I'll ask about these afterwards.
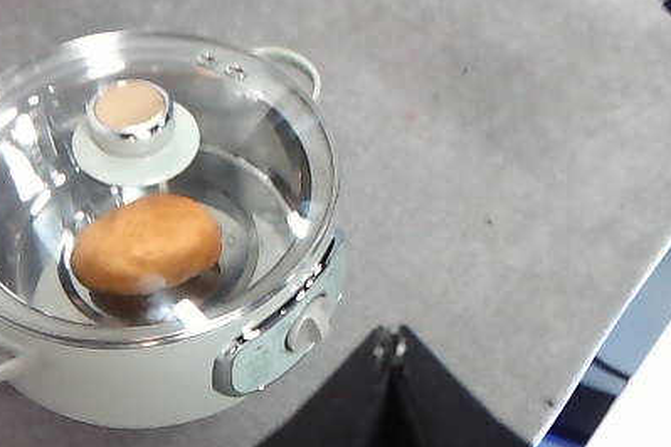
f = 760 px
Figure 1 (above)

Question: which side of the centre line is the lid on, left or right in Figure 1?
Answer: left

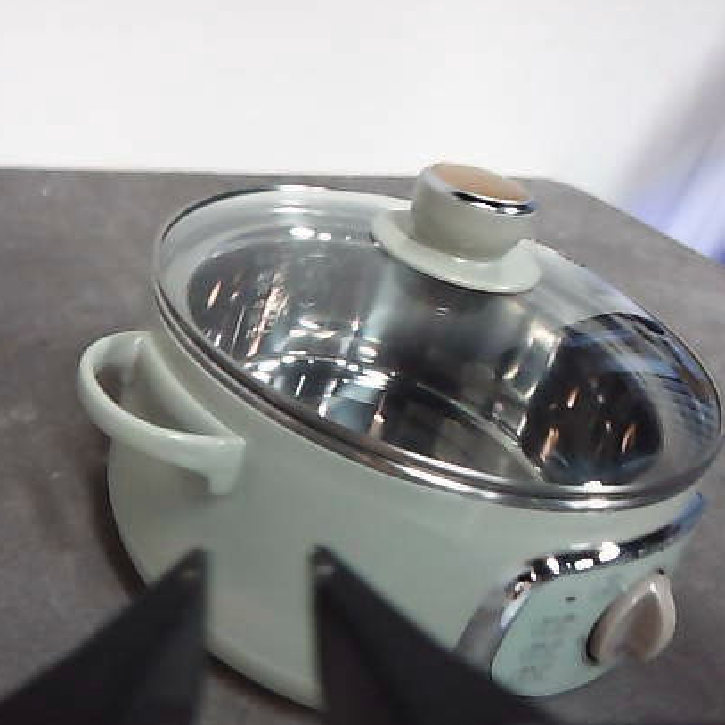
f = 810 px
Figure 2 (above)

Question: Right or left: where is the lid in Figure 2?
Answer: right

